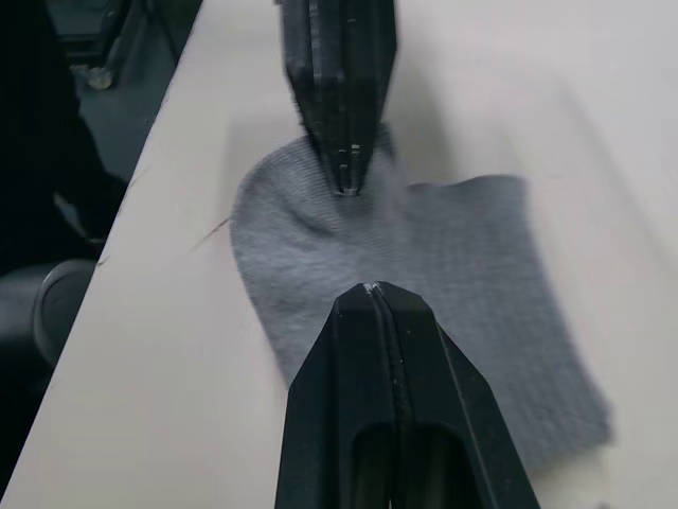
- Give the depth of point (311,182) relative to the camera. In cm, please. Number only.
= 12.6
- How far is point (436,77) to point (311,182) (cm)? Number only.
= 9.6
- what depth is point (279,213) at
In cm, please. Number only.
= 12.6
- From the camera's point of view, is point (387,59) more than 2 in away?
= Yes
